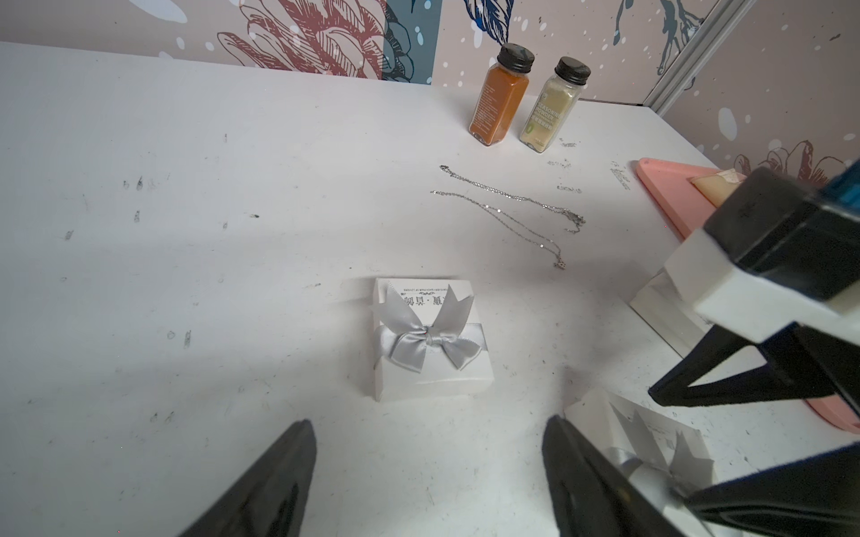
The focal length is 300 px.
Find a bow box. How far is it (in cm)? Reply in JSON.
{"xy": [428, 330], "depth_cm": 19.9}
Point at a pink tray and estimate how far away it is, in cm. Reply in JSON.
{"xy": [664, 176], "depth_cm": 49.5}
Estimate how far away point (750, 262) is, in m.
0.092
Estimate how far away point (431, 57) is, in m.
0.498
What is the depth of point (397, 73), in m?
0.498
